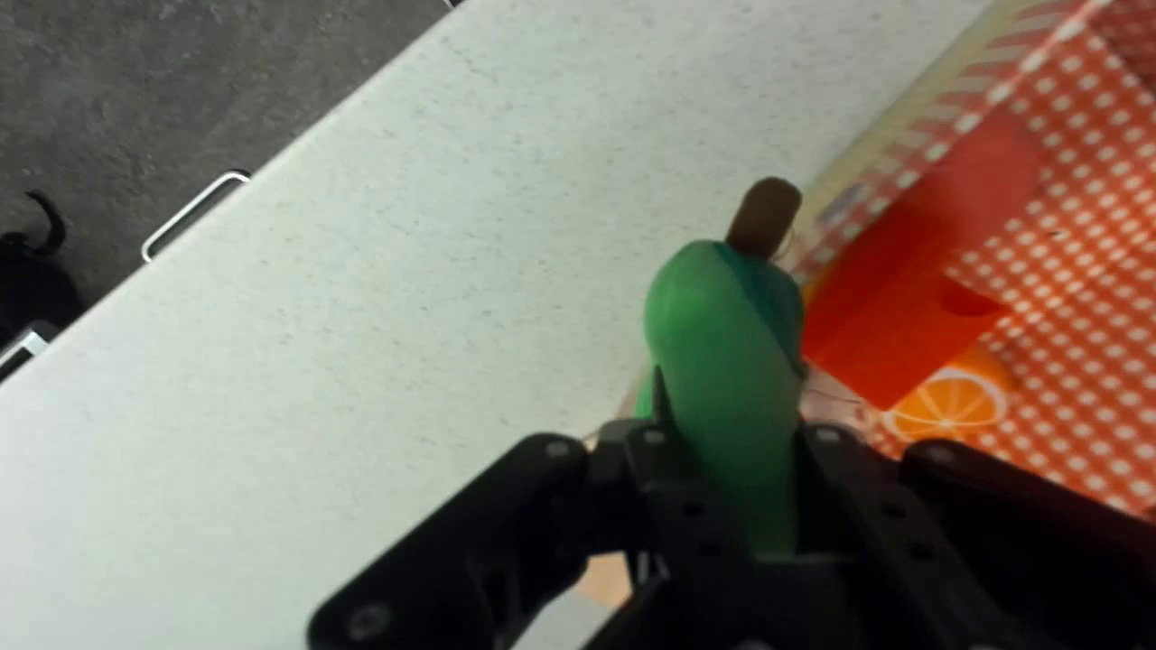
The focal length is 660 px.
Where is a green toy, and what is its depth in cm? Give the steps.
Location: (724, 301)
Opposite edges: (661, 370), (804, 364)
Size in pixels = sqrt((804 - 661)^2 + (370 - 364)^2) = 143 px
Physical size: about 3.0 cm
Distance from the camera = focal length * physical size / size in pixels = 660 * 3.0 / 143 = 13.8 cm
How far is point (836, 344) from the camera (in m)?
0.279
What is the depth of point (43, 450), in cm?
39.9
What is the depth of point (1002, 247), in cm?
29.9
